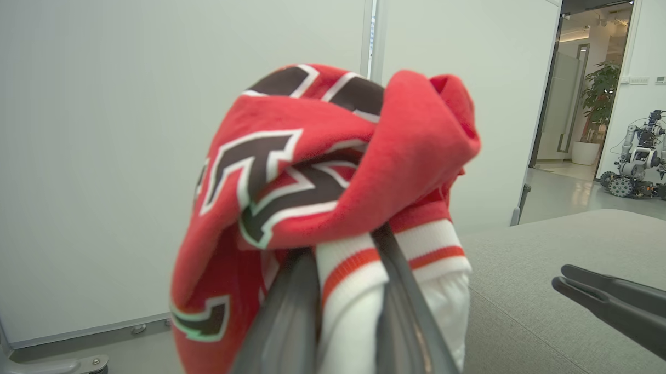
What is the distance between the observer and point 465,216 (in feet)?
4.093

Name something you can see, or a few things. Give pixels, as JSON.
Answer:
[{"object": "jersey", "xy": [325, 157]}]

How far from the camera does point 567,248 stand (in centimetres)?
64.8

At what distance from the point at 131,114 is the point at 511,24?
54.96 inches

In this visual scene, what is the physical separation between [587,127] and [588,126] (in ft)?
0.088

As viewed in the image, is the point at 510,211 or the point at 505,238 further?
the point at 510,211

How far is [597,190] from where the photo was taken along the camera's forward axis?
2962 mm

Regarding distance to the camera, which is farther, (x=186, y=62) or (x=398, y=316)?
(x=186, y=62)

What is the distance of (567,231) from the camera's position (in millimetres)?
763

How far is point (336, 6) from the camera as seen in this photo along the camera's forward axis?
74.9cm

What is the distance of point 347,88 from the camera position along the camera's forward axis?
9.2cm

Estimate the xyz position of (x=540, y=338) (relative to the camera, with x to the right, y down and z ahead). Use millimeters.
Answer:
(336, 247, 421)

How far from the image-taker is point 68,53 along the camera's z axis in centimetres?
52.7

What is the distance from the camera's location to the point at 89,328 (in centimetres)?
68.4

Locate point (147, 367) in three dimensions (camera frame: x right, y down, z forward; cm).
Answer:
(-47.7, 46.6, 68.0)

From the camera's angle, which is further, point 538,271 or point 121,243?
point 121,243

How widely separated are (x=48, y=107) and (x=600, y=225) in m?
1.507

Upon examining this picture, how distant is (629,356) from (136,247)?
3.263 ft
